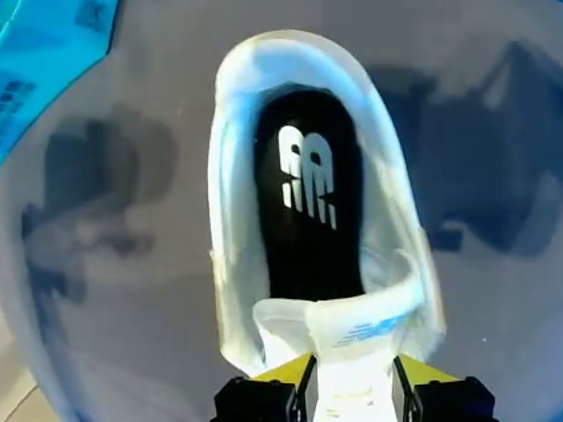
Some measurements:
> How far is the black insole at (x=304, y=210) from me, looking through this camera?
about 15.9 cm
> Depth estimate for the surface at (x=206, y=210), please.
about 21.6 cm
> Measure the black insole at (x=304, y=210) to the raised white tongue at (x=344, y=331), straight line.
about 8.2 cm
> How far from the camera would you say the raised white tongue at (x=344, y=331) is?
about 8.9 cm
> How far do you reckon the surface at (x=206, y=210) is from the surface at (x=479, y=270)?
about 22.2 cm
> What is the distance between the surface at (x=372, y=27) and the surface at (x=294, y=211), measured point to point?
about 15.0 cm
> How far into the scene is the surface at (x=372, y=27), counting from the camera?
about 17.1 cm
